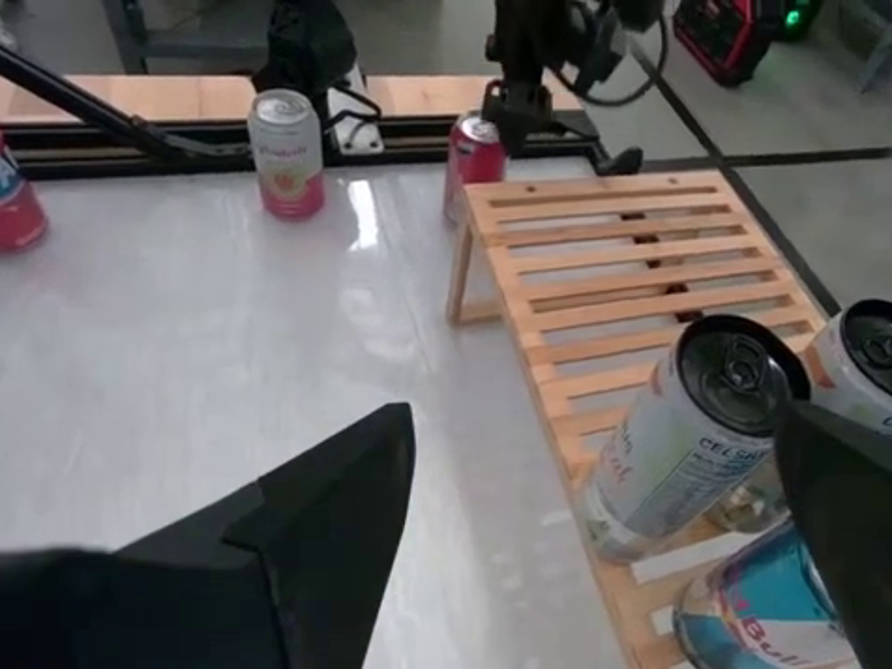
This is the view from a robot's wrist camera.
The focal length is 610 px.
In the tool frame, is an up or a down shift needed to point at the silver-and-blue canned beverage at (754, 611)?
down
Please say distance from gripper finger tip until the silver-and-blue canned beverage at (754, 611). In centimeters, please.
~18.5 cm
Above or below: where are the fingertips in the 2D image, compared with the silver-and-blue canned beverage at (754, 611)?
above
